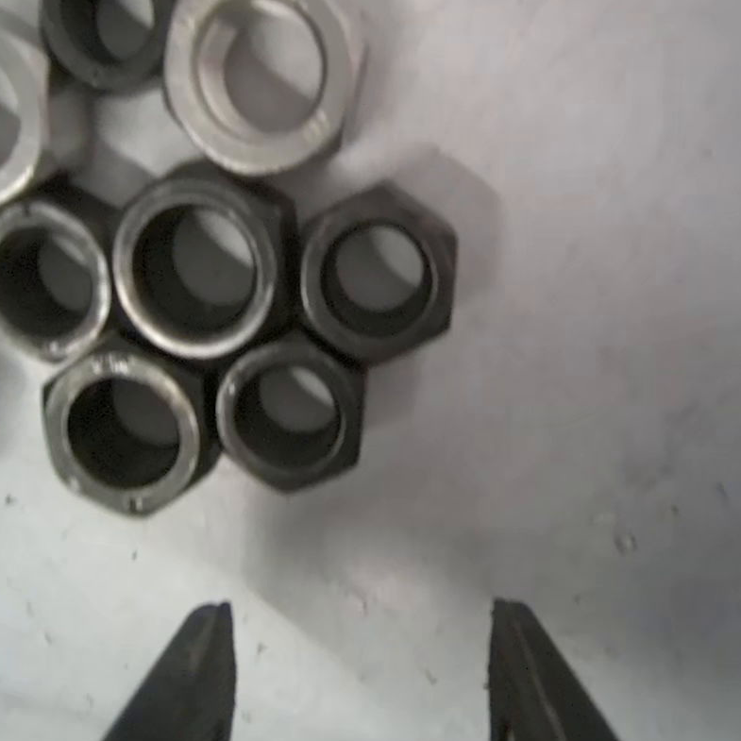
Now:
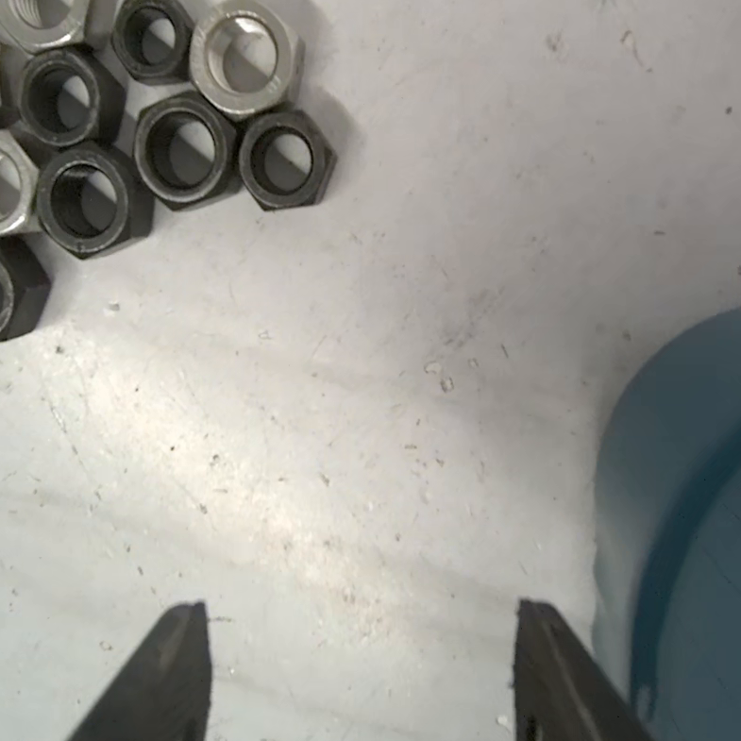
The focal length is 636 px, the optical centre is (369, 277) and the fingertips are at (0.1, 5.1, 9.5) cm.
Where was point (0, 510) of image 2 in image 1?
out of view
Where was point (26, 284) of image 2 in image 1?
out of view
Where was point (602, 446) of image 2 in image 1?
out of view
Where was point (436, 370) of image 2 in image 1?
[609, 522]
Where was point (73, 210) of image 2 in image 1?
[26, 284]
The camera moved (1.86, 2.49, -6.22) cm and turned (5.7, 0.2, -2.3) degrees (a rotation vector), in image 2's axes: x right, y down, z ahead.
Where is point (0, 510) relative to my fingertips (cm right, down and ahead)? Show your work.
Same point in image 1: out of view, so can't triangulate
Estimated depth ≈ 17.0 cm
Right of the camera ≈ -9.9 cm
Down from the camera ≈ 5.8 cm
Offset = (right, down, depth) - fingertips = (-9.9, 5.8, 17.0) - (0.1, 5.1, 9.5) = (-10.0, 0.7, 7.5) cm
Is that point where the fingertips would close? no
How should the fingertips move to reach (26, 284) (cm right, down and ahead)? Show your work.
Same point in image 1: out of view, so can't triangulate
Estimated depth ≈ 15.4 cm
Right of the camera = (x - centre x) · depth / focal length = (26 - 369) · 15.4 / 636 = -8.3 cm
Down from the camera = (y - centre y) · depth / focal length = (284 - 277) · 15.4 / 636 = 0.2 cm
Offset = (right, down, depth) - fingertips = (-8.3, 0.2, 15.4) - (0.1, 5.1, 9.5) = (-8.4, -4.9, 5.9) cm
Is that point where the fingertips would close? no
